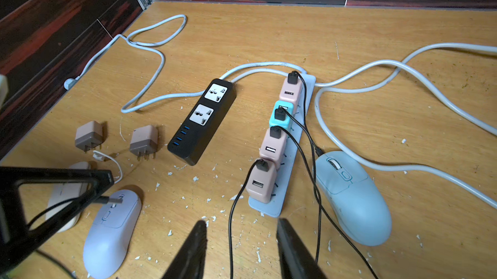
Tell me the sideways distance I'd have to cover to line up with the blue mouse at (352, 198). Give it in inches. right 5
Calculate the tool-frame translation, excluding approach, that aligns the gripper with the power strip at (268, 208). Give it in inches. right 1 and down 4
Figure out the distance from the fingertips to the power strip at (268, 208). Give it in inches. 6
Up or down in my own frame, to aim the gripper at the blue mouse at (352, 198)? down
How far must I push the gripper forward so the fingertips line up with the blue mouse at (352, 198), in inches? 4
